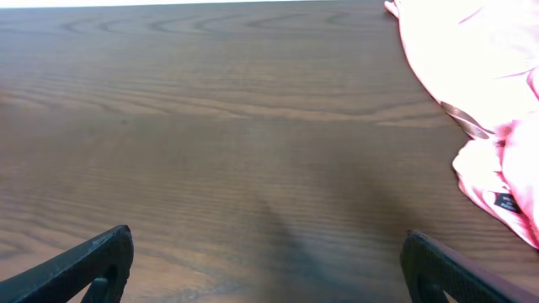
From the middle of the image, which direction, right or left, should a sideways sweep go so that it meets the pink fabric at pixel [470, 39] on its way to the border?

right

Of the right or left border of the picture, which does the small dark tag at pixel [506, 202] sit nearer to?

right

If the camera panned left, would the pink fabric at pixel [470, 39]'s distance from the centre of the view grow?

yes

